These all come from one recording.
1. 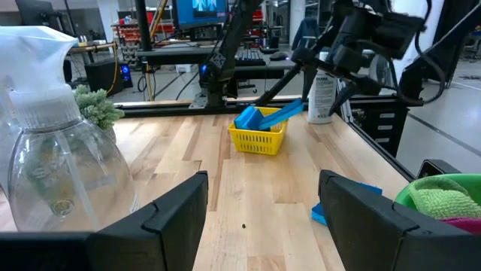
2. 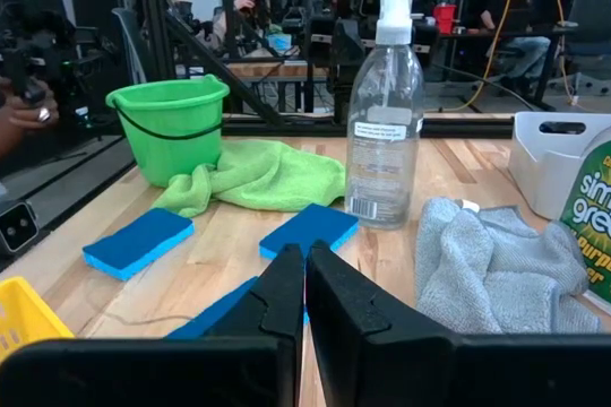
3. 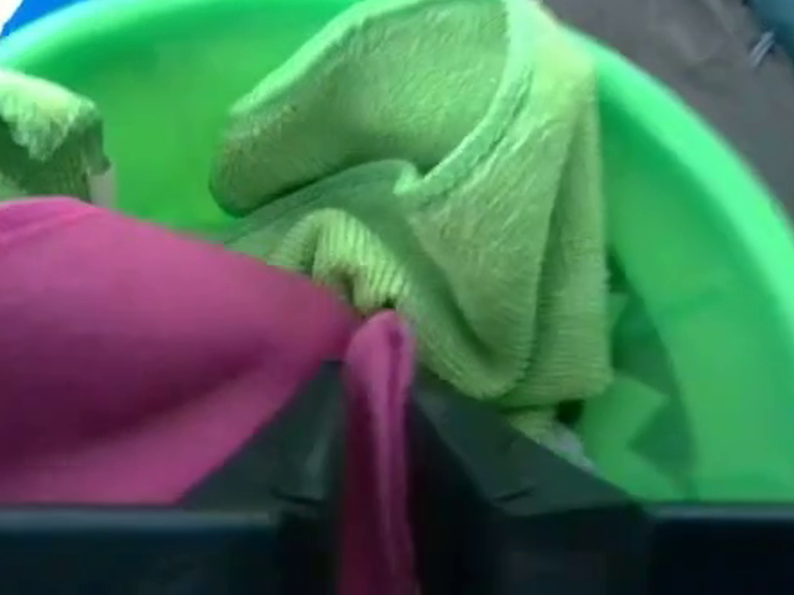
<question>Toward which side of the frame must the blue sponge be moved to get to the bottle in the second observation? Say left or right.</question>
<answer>Right</answer>
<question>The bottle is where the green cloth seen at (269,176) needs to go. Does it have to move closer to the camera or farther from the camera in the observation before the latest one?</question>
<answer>Closer</answer>
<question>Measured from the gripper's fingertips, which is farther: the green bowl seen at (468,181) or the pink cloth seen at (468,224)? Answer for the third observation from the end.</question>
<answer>The green bowl</answer>
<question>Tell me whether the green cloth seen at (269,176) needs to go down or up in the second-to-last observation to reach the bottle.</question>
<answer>Up</answer>
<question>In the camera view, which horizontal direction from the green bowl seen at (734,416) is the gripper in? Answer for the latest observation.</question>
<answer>Left</answer>
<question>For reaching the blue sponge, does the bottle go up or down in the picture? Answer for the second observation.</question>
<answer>Down</answer>
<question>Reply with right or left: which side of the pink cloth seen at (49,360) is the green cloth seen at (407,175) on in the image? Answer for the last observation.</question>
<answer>Right</answer>
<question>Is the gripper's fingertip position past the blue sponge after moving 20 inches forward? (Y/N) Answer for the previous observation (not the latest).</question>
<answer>Y</answer>
